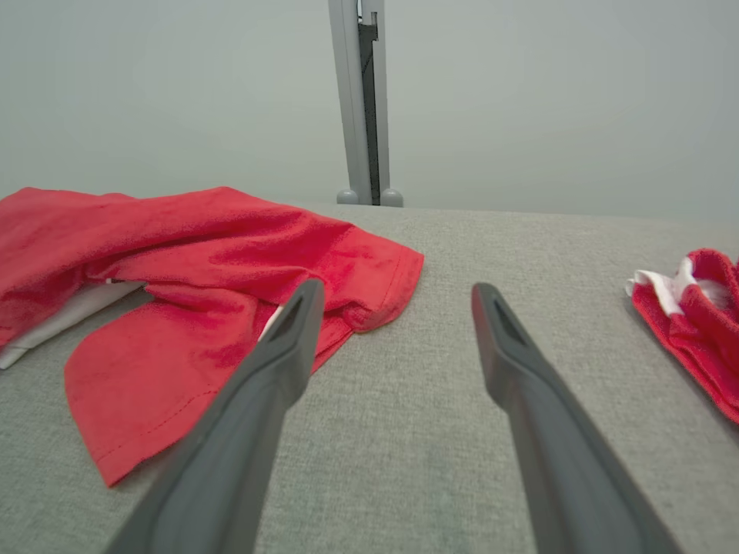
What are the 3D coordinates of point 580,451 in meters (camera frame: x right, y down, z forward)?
(0.036, 0.030, 0.060)

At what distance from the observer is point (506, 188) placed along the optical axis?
23.33 inches

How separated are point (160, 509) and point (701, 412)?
0.208 meters

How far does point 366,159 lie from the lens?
61.7 centimetres

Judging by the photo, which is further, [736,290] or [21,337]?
[21,337]

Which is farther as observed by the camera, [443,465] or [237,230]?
[237,230]

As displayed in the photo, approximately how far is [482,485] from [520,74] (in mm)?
534

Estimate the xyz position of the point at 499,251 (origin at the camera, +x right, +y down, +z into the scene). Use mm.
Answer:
(96, -19, 269)

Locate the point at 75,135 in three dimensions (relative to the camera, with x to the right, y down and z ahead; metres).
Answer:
(-0.522, -0.252, 0.686)

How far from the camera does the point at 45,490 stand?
154mm

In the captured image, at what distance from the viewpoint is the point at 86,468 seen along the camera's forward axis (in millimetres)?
160

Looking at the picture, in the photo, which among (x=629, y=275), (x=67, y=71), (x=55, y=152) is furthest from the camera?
(x=55, y=152)

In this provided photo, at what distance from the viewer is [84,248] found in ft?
0.648

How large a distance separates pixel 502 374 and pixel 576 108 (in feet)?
1.848

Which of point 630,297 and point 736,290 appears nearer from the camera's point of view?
point 736,290

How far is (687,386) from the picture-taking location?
0.165 m

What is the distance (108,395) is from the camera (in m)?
0.170

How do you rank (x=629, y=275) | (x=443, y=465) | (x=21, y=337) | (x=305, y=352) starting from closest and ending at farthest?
(x=305, y=352)
(x=443, y=465)
(x=21, y=337)
(x=629, y=275)

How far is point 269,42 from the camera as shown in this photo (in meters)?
0.537

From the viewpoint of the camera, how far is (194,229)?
208 millimetres

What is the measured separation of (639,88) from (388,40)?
35.2cm

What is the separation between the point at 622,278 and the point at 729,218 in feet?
1.681

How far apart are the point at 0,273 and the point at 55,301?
0.030 m
